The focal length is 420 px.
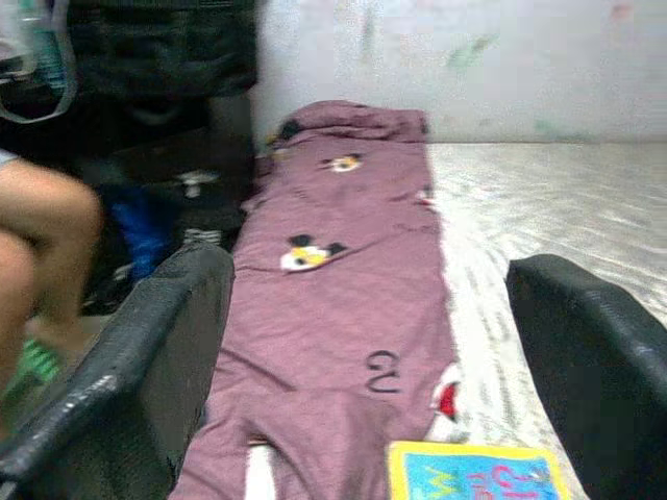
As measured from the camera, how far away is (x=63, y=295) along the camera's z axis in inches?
37.75

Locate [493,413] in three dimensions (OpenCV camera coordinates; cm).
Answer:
(20.2, 20.9, 53.3)

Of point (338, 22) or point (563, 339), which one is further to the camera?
point (338, 22)

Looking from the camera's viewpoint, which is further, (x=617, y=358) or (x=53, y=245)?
(x=53, y=245)

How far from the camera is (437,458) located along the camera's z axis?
1.529 feet

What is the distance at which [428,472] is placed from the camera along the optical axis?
1.487 ft

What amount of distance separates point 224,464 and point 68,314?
76.6cm

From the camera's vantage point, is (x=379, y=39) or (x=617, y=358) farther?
(x=379, y=39)

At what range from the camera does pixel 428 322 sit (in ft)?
2.104

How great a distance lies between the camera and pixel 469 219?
96.8 centimetres

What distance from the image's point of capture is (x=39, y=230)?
82.5cm

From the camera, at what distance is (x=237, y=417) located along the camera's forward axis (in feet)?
1.681

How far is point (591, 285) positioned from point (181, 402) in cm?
7.5

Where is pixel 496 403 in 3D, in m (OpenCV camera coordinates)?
(0.210, 0.202, 0.545)

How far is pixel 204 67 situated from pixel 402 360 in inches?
32.28

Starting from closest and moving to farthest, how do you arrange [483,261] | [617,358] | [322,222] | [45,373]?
[617,358] → [483,261] → [322,222] → [45,373]

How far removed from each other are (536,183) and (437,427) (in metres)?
0.856

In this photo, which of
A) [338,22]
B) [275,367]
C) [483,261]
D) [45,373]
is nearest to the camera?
[275,367]

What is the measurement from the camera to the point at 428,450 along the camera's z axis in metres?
0.473

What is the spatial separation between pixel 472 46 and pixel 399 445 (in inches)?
48.71

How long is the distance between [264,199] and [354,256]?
346mm

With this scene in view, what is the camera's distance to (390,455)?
0.466 meters

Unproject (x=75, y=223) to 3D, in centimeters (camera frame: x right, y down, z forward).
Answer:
(-51.3, -4.6, 84.7)
